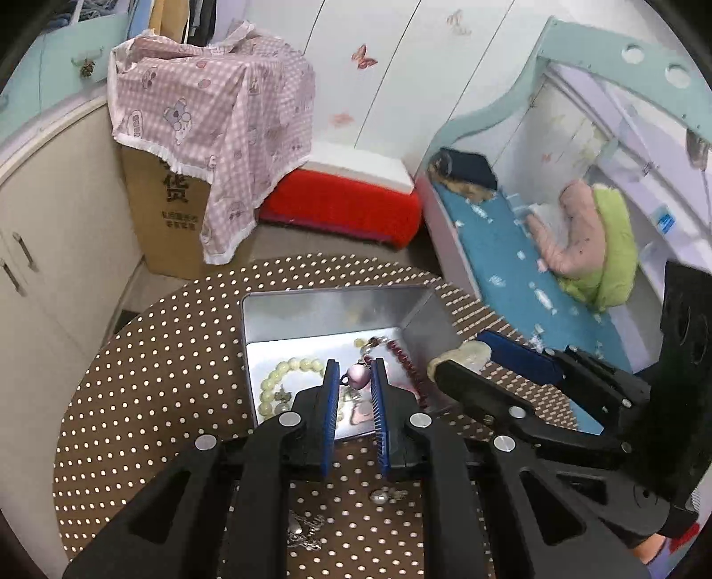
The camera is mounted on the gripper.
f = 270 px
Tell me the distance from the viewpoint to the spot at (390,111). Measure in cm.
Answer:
It's roughly 115.3 cm from the lens.
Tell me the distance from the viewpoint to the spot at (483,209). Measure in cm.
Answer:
It's roughly 122.6 cm from the lens.
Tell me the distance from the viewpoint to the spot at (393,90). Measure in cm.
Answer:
It's roughly 105.7 cm from the lens.
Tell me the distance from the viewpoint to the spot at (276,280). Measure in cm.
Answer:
It's roughly 25.3 cm from the lens.
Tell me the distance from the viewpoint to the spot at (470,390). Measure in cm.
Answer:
It's roughly 11.4 cm from the lens.
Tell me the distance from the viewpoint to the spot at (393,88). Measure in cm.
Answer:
It's roughly 105.2 cm from the lens.
